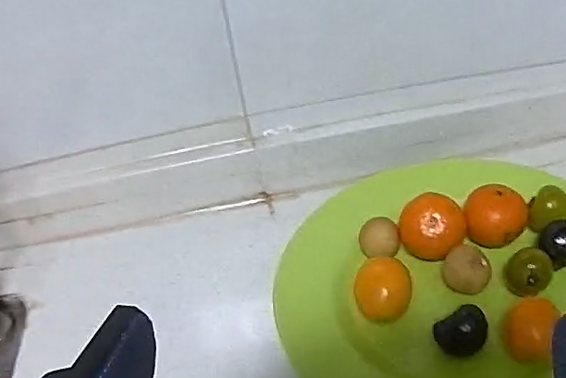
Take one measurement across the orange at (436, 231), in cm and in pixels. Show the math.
Real size ≈ 3.8 cm
Endpoints: (407, 202), (453, 248)
Size in pixels = sqrt((453 - 407)^2 + (248 - 202)^2) = 65 px
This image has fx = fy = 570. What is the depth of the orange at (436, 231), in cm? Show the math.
Depth = focal length * real size / size in pixels = 570 * 3.8 / 65 = 33.3 cm
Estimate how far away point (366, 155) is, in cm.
41.8
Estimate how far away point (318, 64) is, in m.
0.387
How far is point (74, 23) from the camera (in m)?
0.332
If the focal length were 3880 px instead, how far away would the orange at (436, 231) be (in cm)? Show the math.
Depth = focal length * real size / size in pixels = 3880 * 3.8 / 65 = 226.8 cm
